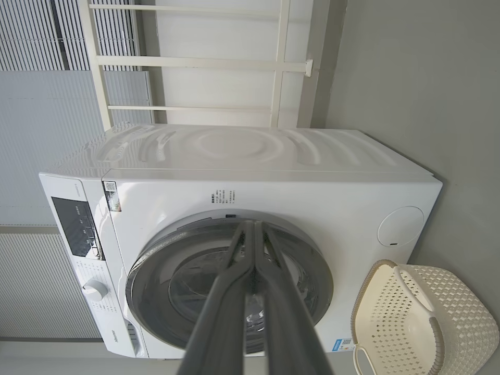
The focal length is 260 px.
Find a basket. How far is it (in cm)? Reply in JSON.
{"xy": [440, 337], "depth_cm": 35.8}
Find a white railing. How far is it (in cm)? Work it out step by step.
Pixel: (99, 60)
Opposite edges: (89, 65), (312, 61)
Apparent size = sqrt((312 - 89)^2 + (65 - 61)^2) = 223 px
Physical size ≈ 90.8 cm
Depth = focal length * physical size / apparent size = 260 * 90.8 / 223 = 105.9 cm
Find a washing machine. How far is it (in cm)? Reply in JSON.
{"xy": [155, 191], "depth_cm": 47.0}
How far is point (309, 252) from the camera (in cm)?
49.1
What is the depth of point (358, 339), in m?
0.608
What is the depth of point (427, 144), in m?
0.569
